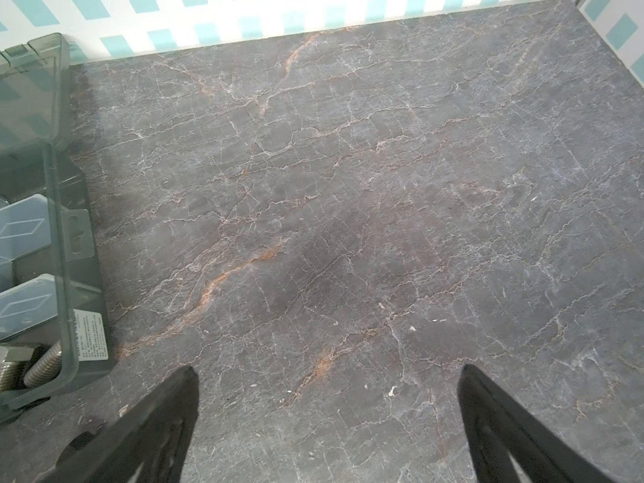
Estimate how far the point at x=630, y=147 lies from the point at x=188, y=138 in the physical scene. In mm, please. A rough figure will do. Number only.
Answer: 476
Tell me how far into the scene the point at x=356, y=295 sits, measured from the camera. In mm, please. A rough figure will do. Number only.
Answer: 234
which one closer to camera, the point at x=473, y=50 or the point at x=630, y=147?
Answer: point at x=630, y=147
